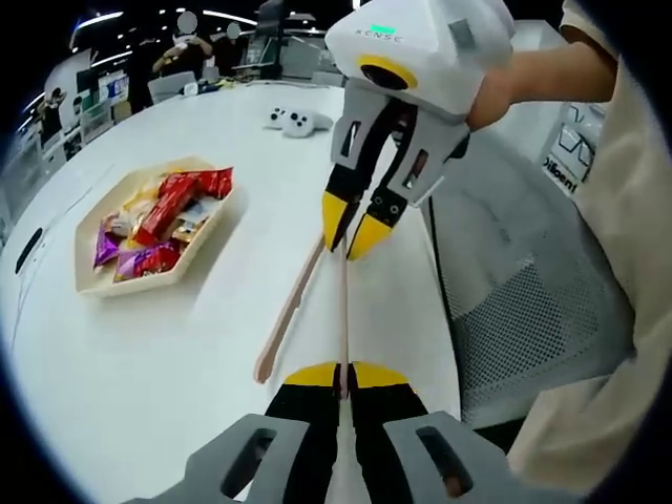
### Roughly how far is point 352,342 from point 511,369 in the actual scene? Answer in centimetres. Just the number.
14.2

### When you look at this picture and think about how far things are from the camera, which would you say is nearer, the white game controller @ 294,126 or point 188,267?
point 188,267

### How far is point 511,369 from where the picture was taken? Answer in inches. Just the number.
5.1

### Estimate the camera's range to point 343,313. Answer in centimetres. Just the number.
15.0

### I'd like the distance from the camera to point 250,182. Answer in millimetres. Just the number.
259

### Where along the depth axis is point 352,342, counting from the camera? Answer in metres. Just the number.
0.154

